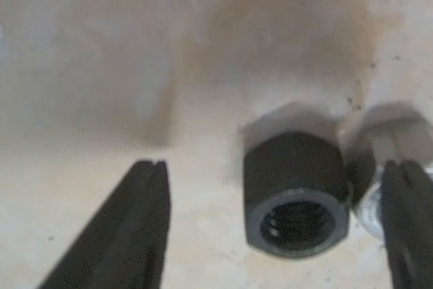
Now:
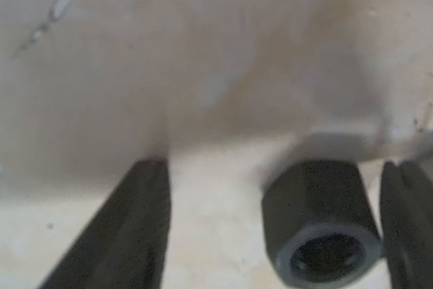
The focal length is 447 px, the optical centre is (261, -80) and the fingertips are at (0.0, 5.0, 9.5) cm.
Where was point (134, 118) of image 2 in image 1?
[88, 135]
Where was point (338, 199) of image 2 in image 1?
[292, 170]
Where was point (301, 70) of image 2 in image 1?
[220, 68]
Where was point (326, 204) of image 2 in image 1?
[282, 177]
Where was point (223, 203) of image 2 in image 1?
[194, 200]
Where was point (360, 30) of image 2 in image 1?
[261, 24]
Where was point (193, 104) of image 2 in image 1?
[133, 115]
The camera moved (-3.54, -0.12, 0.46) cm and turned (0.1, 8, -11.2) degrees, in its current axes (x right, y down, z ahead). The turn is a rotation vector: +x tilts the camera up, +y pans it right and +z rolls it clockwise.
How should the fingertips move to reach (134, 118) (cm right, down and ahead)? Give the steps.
In image 1: (88, 135)
Lens distortion: small
With the camera's turn undone = (88, 135) rotated by (-0.1, -8, 11.2) degrees = (-31, 105)
Parallax in x = -31 - 134 = -165 px
Pixels from centre = -31 - 261 = -292 px
Depth = (focal length * move right - pixels from centre * move ahead) / parallax = (447 * (-3.54) - (-292) * 0.46) / (-165) = (-1582.38 - (-134.32)) / (-165) = -1448.06 / (-165) = 8.8 cm
Right of the camera ~ -2.5 cm
Down from the camera ~ 3.6 cm
From the fingertips = (right, down, depth) - fingertips = (-2.5, 3.6, 8.8) - (0.0, 5.0, 9.5) = (-2.5, -1.4, -0.7) cm
Would the fingertips close on that exact spot? maybe
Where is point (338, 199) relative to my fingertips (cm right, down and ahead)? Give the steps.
In image 1: (292, 170)
Lens distortion: small
With the camera's turn undone = (292, 170) rotated by (-0.1, -8, 11.2) degrees = (180, 168)
Parallax in x = 180 - 338 = -158 px
Pixels from centre = 180 - 261 = -81 px
Depth = (focal length * move right - pixels from centre * move ahead) / parallax = (447 * (-3.54) - (-81) * 0.46) / (-158) = (-1582.38 - (-37.26)) / (-158) = -1545.12 / (-158) = 9.8 cm
Right of the camera ~ 1.7 cm
Down from the camera ~ 5.7 cm
From the fingertips = (right, down, depth) - fingertips = (1.7, 5.7, 9.8) - (0.0, 5.0, 9.5) = (1.7, 0.7, 0.3) cm
Would the fingertips close on that exact spot? yes
